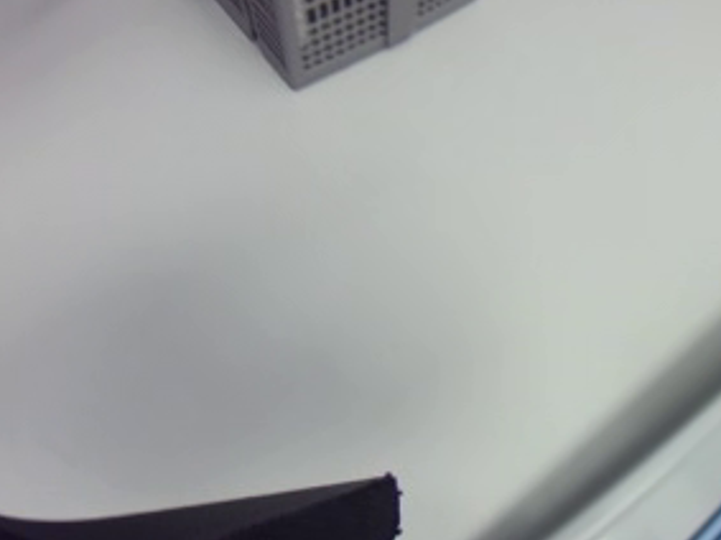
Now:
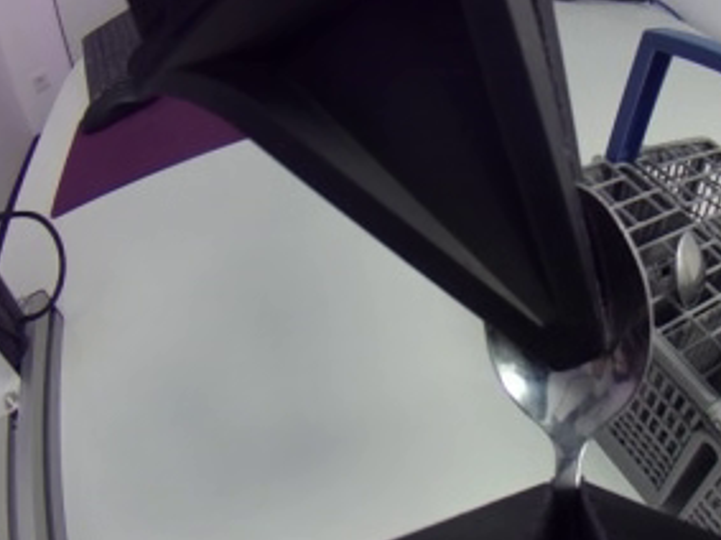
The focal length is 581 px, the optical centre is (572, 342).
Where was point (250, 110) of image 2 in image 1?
moved
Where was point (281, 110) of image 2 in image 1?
moved
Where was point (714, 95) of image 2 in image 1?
out of view
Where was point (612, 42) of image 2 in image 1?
out of view
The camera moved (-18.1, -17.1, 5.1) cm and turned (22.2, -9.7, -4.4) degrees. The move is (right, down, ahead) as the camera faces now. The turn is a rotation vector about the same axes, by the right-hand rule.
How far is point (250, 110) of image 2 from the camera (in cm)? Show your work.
Match in image 1: it moved, so can't triangulate
Depth ≈ 6.7 cm
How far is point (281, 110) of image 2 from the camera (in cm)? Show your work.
Match in image 1: it moved, so can't triangulate
Depth ≈ 7.1 cm
